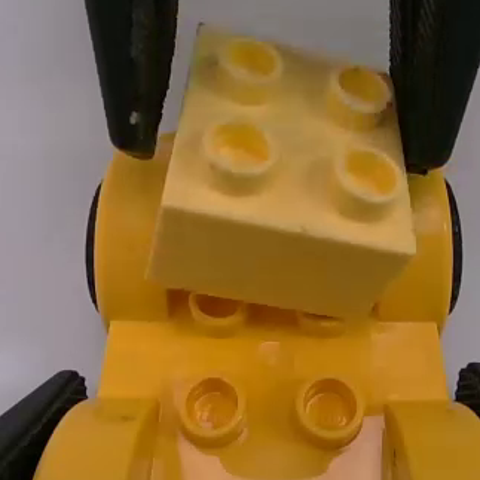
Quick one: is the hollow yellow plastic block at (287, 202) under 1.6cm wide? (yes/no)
No
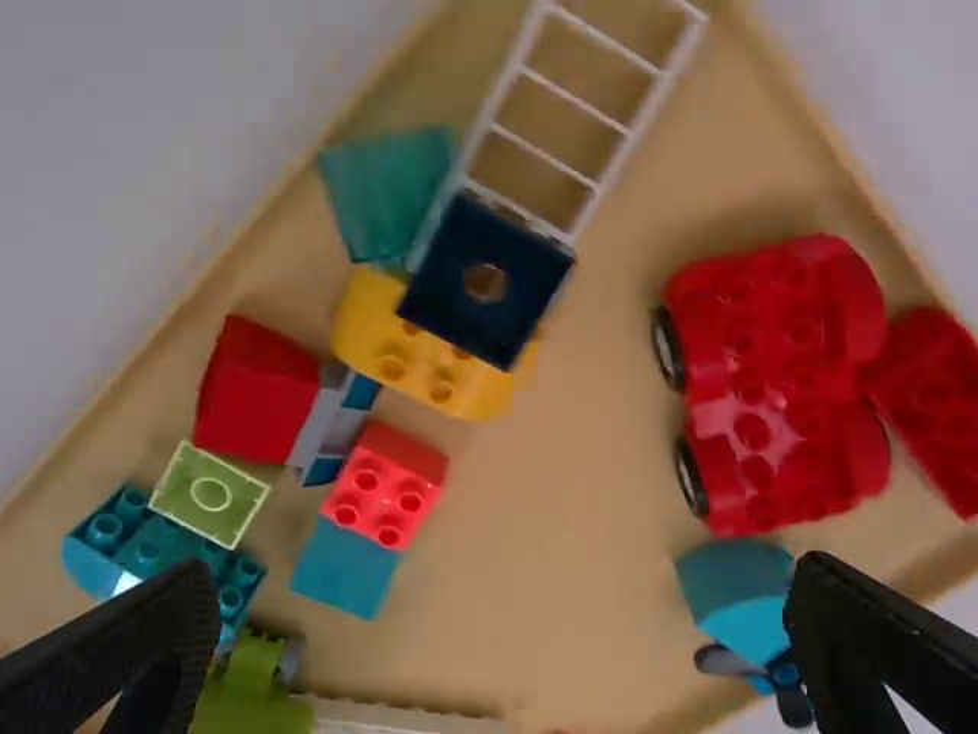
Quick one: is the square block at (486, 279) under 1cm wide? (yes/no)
No
